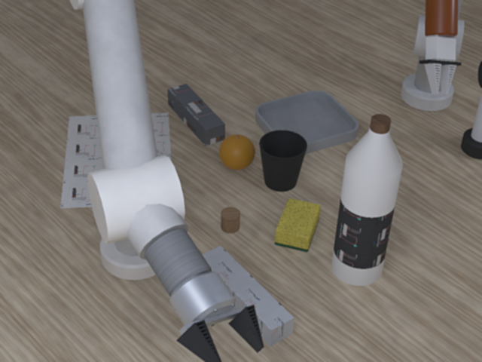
Prompt: The cylinder near (230, 219) further away than the box near (196, 115)? True or false?
Response: False.

Prompt: What distance is the cup near (282, 168) from the camera at? Reply in plain English.
Response: That's 5.0 ft.

Prompt: State how much farther from the camera the spot at (413, 99) is than the spot at (94, 242). Reply in plain English.
Response: Just about 1.1 ft.

Prompt: How distant is the box near (196, 115) from the tray near (309, 119)? Reply in plain English.
Response: About 0.8 ft, straight-line.

